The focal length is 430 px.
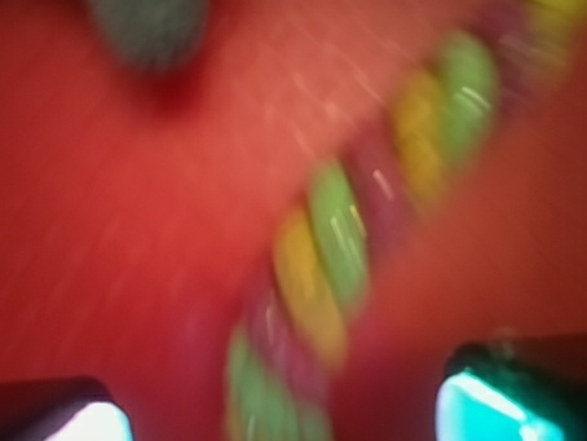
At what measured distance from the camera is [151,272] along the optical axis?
0.087 metres

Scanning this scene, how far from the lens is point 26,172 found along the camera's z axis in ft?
0.289

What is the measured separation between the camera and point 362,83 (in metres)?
0.089

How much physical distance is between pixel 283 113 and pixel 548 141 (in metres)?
0.055

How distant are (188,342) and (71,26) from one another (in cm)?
7.1

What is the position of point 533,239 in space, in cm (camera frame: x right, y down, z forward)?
(4.9, 0.4, 8.7)

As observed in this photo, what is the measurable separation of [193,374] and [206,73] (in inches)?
2.45

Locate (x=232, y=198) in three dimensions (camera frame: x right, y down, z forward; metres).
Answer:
(-0.013, -0.005, 0.088)

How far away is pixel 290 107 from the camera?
89 mm

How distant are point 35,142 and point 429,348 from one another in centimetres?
9.3

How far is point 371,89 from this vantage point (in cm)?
8.9

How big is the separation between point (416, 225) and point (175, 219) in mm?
49

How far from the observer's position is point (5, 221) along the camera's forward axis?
88 mm

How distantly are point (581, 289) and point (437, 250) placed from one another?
0.105 ft

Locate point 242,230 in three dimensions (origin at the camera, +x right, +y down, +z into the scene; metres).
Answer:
(-0.010, 0.002, 0.087)

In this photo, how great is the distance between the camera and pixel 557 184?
3.45 inches

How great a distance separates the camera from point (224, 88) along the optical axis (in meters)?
0.089

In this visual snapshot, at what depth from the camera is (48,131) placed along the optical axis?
3.49 inches
